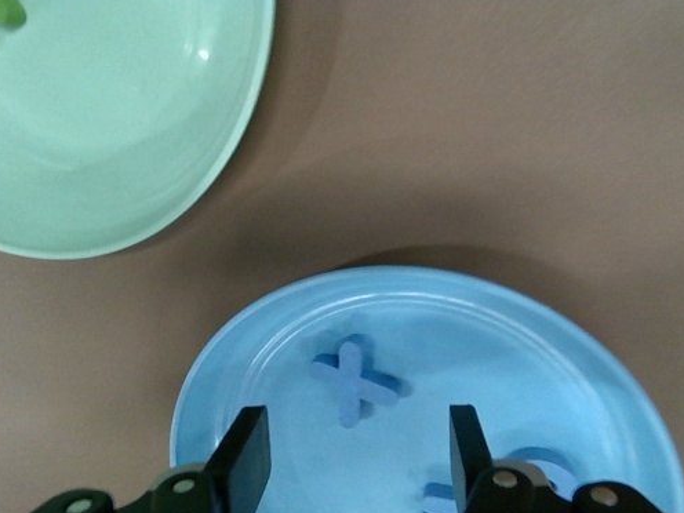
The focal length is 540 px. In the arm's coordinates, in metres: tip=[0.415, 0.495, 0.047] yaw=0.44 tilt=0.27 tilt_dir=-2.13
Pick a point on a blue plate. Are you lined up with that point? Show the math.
Blue plate: pixel (459, 338)
Going straight down, the gripper lands at: (388, 363)
Offset right in the picture ~ 0.027 m
Offset up in the picture ~ 0.014 m
Picture right, in the arm's axes = (cos(yaw), sin(yaw)) = (cos(0.44), sin(0.44)) = (0.905, 0.426)
Picture up, in the arm's axes = (-sin(yaw), cos(yaw)) = (-0.426, 0.905)
Move = offset right * picture right + offset up * picture up = 0.027 * (0.905, 0.426) + 0.014 * (-0.426, 0.905) = (0.018, 0.024) m
Target = tip + move = (0.415, 0.495) + (0.018, 0.024) = (0.433, 0.519) m
Distance to move = sqrt(0.018**2 + 0.024**2) = 0.030 m
Lined up (within 0.02 m)? 0.030 >= 0.02, so no
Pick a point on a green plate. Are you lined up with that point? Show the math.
Green plate: pixel (104, 113)
Going straight down, the gripper lands at: (388, 363)
Offset right in the picture ~ -0.110 m
Offset up in the picture ~ 0.093 m
Picture right, in the arm's axes = (cos(yaw), sin(yaw)) = (cos(0.44), sin(0.44)) = (0.905, 0.426)
Picture up, in the arm's axes = (-sin(yaw), cos(yaw)) = (-0.426, 0.905)
Move = offset right * picture right + offset up * picture up = -0.110 * (0.905, 0.426) + 0.093 * (-0.426, 0.905) = (-0.139, 0.037) m
Target = tip + move = (0.415, 0.495) + (-0.139, 0.037) = (0.276, 0.532) m
Distance to move = sqrt((-0.139)**2 + 0.037**2) = 0.144 m
Lined up (within 0.02 m)? 0.144 >= 0.02, so no
